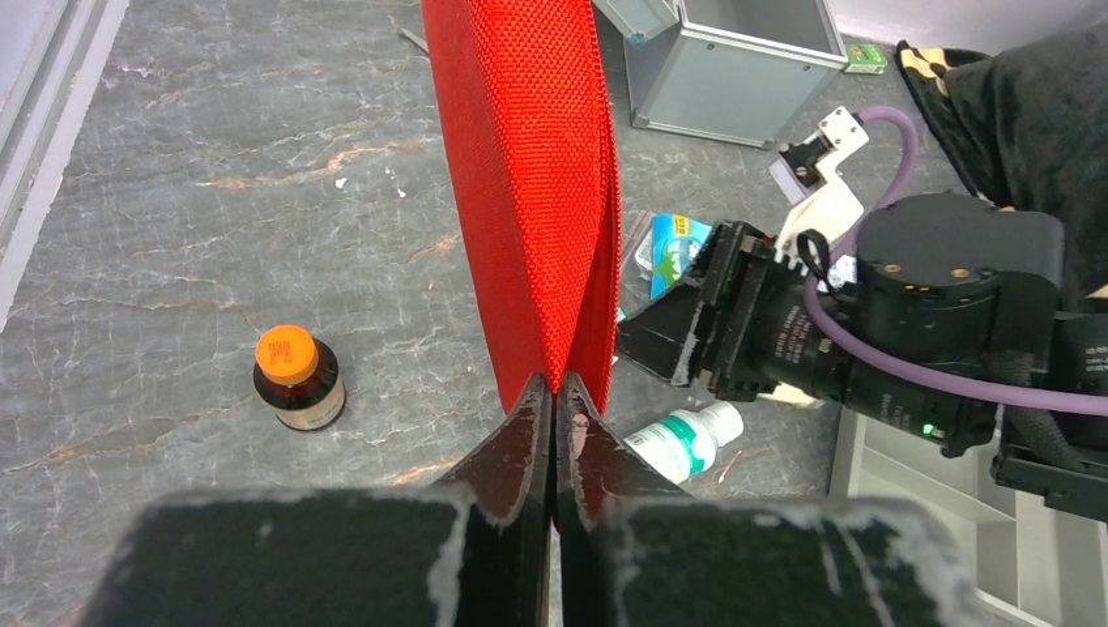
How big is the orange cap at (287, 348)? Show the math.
Physical size ≈ 3.1 cm
Edges: (287, 325), (287, 384)
Apparent size = 384 − 325 = 59 px
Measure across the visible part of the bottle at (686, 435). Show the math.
Physical size ≈ 4.4 cm
Edges: (673, 411), (705, 468)
Apparent size = √((705 − 673)² + (468 − 411)²) = 65 px
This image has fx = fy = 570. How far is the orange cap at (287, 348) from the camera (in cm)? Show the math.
Depth = focal length × physical size / apparent size = 570 × 3.1 / 59 = 29.9 cm
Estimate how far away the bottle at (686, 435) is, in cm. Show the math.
Depth = focal length × physical size / apparent size = 570 × 4.4 / 65 = 38.6 cm
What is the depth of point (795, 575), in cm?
3.0
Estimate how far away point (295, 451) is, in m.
0.362
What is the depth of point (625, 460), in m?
0.088
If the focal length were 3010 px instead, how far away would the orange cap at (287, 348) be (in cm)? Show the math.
Depth = focal length × physical size / apparent size = 3010 × 3.1 / 59 = 158.2 cm
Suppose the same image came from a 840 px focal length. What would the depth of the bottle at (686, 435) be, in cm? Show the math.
Depth = focal length × physical size / apparent size = 840 × 4.4 / 65 = 56.9 cm
